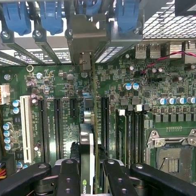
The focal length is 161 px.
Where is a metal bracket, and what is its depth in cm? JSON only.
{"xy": [85, 38], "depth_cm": 10.0}
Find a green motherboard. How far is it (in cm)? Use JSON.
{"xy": [161, 81], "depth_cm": 21.2}
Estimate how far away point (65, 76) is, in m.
0.210
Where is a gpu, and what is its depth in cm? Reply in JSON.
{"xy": [87, 155], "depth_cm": 12.9}
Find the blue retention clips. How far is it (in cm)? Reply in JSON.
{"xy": [16, 18], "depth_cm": 8.5}
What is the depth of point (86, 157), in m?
0.129
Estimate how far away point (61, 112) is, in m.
0.214
